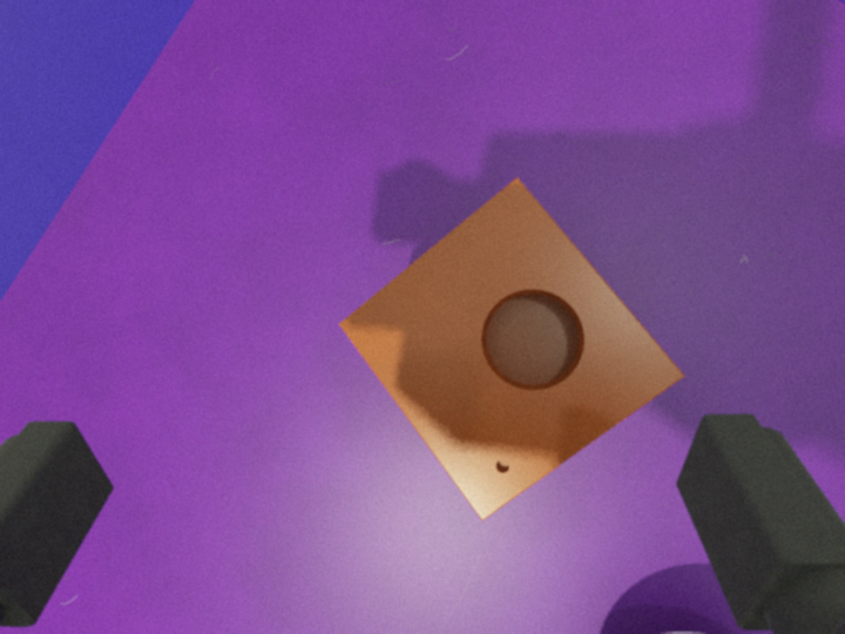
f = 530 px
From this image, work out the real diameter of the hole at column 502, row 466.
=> 0.4 centimetres
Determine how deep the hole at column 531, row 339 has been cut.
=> 1.9 centimetres
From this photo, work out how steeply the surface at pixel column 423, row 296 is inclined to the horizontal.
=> 0 degrees
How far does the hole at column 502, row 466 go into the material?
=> 0.4 centimetres
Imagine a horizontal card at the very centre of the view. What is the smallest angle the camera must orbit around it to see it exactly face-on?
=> 12 degrees
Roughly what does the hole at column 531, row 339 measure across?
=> 3.2 centimetres
